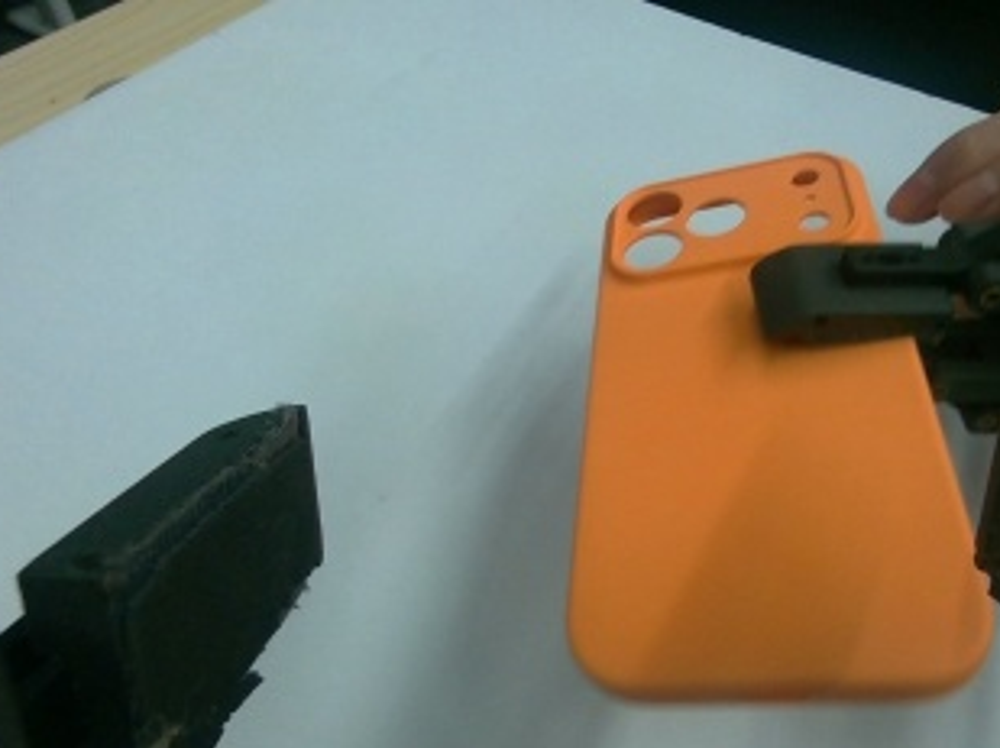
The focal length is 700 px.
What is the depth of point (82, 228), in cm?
28.2
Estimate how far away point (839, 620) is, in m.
0.115
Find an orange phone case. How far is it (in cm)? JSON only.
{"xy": [758, 438], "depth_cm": 14.0}
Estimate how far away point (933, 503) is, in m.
0.123
